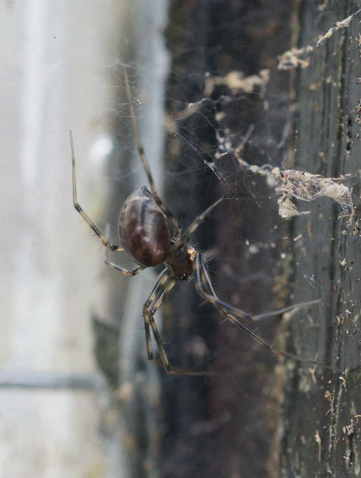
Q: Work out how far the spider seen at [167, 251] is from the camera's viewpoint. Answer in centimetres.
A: 2.8 centimetres
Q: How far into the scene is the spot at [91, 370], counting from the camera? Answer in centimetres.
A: 4.1 centimetres
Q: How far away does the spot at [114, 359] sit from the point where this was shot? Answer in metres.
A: 0.040 metres
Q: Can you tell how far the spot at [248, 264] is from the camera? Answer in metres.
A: 0.036 metres
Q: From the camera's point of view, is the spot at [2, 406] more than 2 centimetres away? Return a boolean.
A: true
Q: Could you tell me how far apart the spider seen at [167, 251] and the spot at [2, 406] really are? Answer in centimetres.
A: 2.2 centimetres
